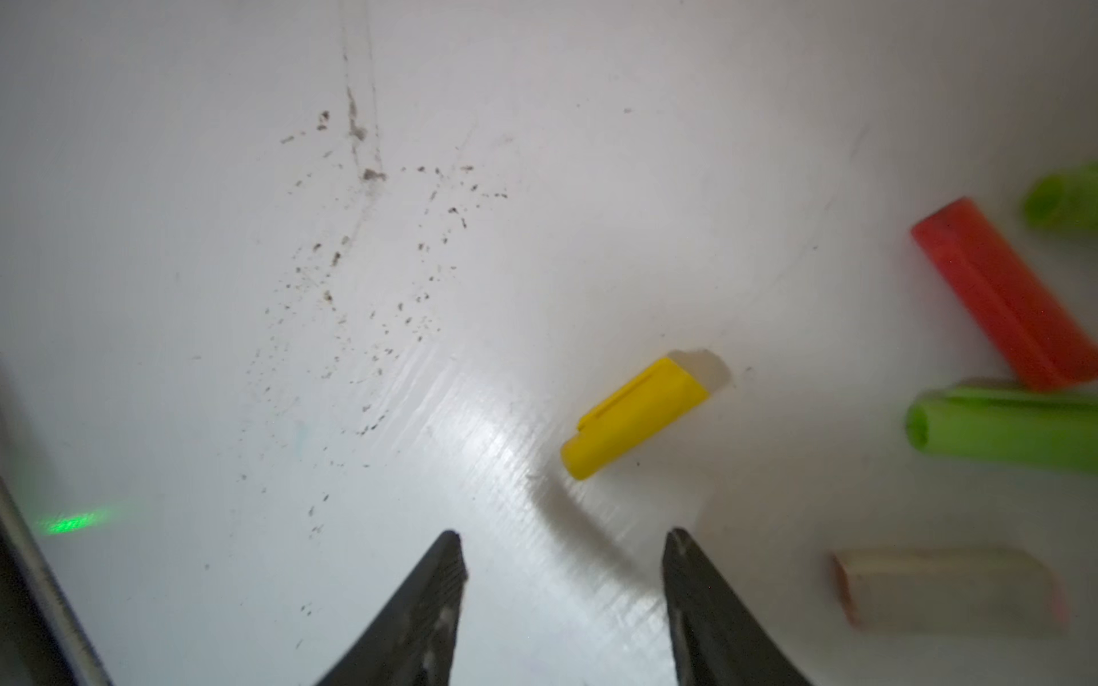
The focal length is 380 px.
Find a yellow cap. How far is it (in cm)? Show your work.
Location: (661, 394)
Edges: (563, 461), (689, 374)
Size in pixels = √((689 − 563)² + (461 − 374)²) = 153 px
True size ≈ 4.1 cm
Depth = focal length × true size ÷ size in pixels = 380 × 4.1 ÷ 153 = 10.2 cm
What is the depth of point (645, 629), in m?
0.11
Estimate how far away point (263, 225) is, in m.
0.15
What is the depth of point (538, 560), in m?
0.12
